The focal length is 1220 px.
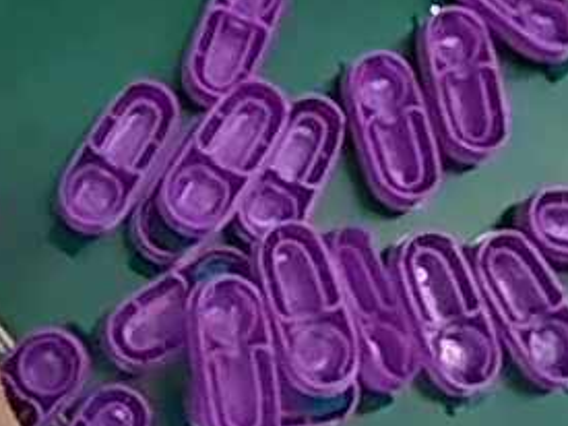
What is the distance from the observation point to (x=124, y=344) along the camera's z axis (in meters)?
0.237

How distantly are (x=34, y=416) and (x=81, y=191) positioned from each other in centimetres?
4.6

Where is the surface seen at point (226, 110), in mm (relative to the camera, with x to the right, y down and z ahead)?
(-12, -21, 246)

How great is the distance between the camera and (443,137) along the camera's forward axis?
10.38 inches

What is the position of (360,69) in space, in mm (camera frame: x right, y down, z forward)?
(16, -31, 264)

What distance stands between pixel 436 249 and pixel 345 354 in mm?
34

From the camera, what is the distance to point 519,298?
25.6 cm

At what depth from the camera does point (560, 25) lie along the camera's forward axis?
276 millimetres

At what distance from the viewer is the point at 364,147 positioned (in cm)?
26.1

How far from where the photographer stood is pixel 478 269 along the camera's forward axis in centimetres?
25.6

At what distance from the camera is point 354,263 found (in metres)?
0.252

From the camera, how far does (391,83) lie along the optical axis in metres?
0.266

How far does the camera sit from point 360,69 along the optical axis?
0.264 metres

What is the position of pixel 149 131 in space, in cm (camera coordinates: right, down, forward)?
(-2.8, -1.7, 25.1)
